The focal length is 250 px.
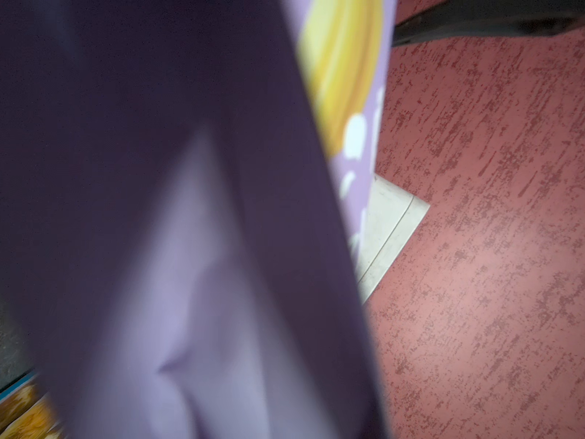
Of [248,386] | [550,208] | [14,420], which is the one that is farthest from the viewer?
[550,208]

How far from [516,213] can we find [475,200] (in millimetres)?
83

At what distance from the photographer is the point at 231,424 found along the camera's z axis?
3.64 inches

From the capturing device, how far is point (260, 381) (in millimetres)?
73

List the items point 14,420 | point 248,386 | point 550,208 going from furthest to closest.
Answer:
point 550,208, point 14,420, point 248,386

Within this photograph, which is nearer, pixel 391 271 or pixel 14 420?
pixel 14 420

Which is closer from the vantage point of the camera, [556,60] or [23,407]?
[23,407]

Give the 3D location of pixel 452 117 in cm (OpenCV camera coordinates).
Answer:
(38.2, -22.9, 61.8)

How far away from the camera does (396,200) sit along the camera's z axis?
1.051 ft

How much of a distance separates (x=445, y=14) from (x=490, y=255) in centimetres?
64.2

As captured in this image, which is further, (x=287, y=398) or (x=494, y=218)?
(x=494, y=218)

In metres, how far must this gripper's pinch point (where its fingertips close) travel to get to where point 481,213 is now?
0.669

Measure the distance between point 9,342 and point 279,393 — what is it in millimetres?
246

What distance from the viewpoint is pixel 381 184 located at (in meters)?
0.326

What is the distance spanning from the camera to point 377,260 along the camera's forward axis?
0.331m

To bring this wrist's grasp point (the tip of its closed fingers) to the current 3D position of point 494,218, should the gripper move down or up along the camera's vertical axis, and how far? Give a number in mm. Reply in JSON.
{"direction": "up", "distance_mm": 52}

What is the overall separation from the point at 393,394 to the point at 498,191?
0.503 m

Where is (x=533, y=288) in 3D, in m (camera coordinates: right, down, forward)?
(0.520, 0.138, 0.575)

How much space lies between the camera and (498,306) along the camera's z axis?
1.920 ft

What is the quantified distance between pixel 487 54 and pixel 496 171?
0.262 meters

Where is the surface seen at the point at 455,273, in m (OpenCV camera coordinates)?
(0.376, 0.117, 0.603)

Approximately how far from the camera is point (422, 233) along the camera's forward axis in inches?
24.35

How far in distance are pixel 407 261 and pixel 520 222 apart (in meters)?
0.245

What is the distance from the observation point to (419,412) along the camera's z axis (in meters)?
0.606

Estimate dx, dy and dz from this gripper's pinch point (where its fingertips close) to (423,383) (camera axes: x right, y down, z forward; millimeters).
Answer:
(311, 308, 510)

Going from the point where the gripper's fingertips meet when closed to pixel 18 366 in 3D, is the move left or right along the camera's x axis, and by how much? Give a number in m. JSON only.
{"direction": "left", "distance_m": 0.237}

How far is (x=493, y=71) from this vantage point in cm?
60.6
